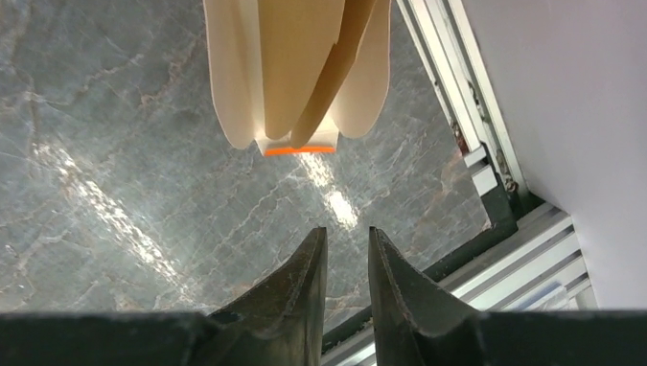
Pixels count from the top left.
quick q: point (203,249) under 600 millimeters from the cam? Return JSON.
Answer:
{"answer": true}
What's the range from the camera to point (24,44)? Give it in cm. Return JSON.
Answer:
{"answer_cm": 21.2}
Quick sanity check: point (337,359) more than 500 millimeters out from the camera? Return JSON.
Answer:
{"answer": false}
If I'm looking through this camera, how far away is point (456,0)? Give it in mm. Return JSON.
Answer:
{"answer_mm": 282}
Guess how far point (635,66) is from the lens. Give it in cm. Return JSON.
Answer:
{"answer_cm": 18.4}
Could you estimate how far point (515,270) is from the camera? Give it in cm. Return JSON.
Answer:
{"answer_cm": 33.4}
